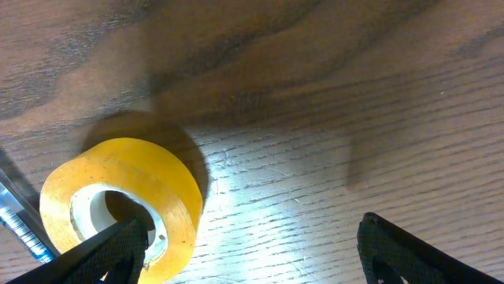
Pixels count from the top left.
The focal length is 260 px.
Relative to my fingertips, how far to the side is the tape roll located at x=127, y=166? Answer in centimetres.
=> left: 3.8 centimetres
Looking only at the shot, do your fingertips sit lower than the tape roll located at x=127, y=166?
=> yes
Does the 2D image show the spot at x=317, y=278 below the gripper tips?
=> yes
